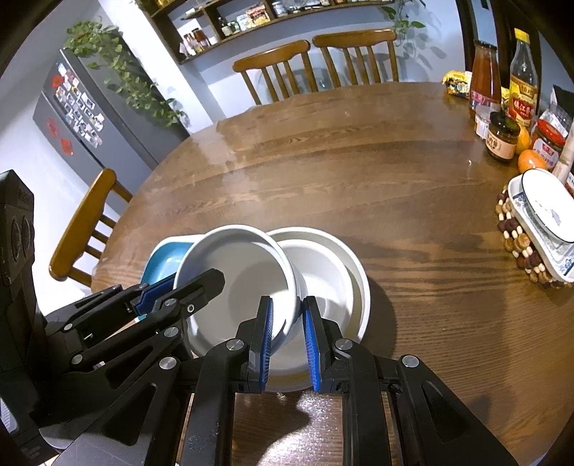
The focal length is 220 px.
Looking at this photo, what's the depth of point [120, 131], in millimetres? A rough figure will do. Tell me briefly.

Maybe 877 millimeters.

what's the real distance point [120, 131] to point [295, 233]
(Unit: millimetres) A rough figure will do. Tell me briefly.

Looks like 1335 millimeters.

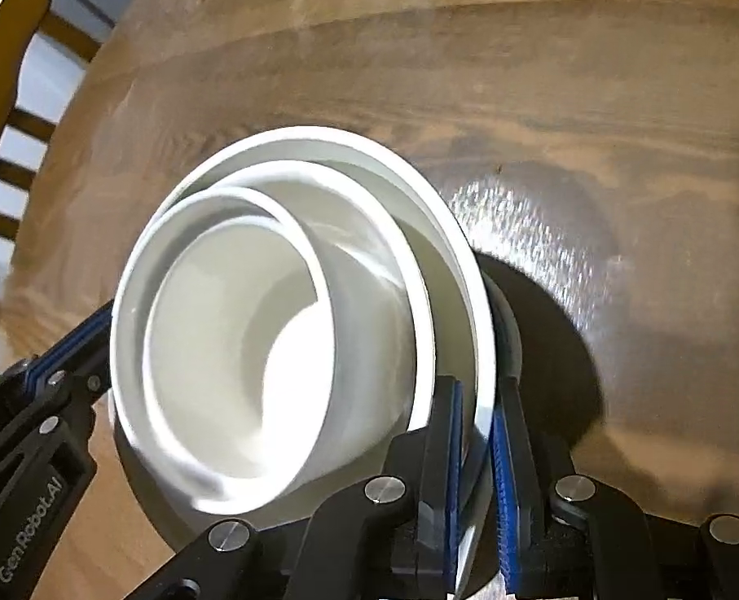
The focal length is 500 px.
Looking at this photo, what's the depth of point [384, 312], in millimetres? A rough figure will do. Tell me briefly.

Maybe 118 millimeters.

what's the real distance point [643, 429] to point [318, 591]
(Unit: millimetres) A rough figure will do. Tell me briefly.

Looks like 131 millimeters.

